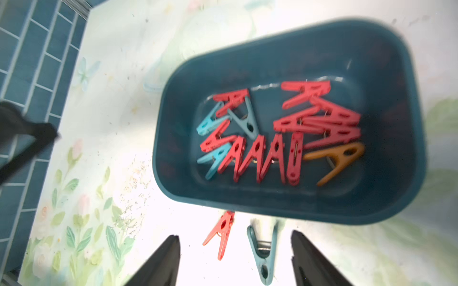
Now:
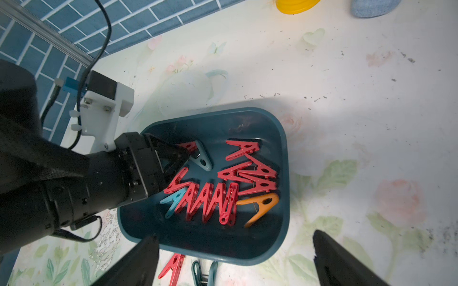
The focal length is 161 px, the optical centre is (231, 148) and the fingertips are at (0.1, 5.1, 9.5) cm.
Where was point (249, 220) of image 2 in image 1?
[324, 176]
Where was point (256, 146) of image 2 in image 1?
[326, 87]
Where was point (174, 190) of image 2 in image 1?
[215, 147]
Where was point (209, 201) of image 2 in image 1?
[264, 157]
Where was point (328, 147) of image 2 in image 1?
[433, 82]
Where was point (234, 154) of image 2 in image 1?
[295, 99]
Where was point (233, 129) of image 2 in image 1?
[294, 65]
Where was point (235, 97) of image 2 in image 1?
[293, 25]
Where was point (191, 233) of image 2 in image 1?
[242, 194]
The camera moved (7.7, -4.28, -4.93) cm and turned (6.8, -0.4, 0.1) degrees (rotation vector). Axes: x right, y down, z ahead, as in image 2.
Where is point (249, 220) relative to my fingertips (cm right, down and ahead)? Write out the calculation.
In image 1: (324, 176)
Lens distortion: small
Without the rotation = (324, 176) rotated by (-6.8, 0.4, -0.1) degrees = (328, 196)
Parallax in x = 328 - 249 = 79 px
Pixels from centre = 328 - 231 = 97 px
Depth = (focal length · move right - pixels from centre · move ahead) / parallax = (161 · 7.7 - 97 · (-4.93)) / 79 = (1239.7 - (-478.21)) / 79 = 1717.91 / 79 = 21.7 cm
Right of the camera ≈ 2.4 cm
Down from the camera ≈ 9.1 cm
Offset = (right, down, depth) - fingertips = (2.4, 9.1, 21.7) - (0.1, 5.1, 9.5) = (2.3, 4.0, 12.2) cm
Between the fingers? no
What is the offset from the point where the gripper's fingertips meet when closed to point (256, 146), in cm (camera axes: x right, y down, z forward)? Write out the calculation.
In image 1: (326, 87)
Lens distortion: small
Without the rotation = (326, 87) rotated by (-6.8, 0.4, -0.1) degrees = (324, 108)
Parallax in x = 324 - 256 = 68 px
Pixels from centre = 324 - 231 = 93 px
Depth = (focal length · move right - pixels from centre · move ahead) / parallax = (161 · 7.7 - 93 · (-4.93)) / 68 = (1239.7 - (-458.49)) / 68 = 1698.19 / 68 = 25.0 cm
Right of the camera ≈ 4.0 cm
Down from the camera ≈ -0.2 cm
Offset = (right, down, depth) - fingertips = (4.0, -0.2, 25.0) - (0.1, 5.1, 9.5) = (3.9, -5.3, 15.5) cm
Between the fingers? no
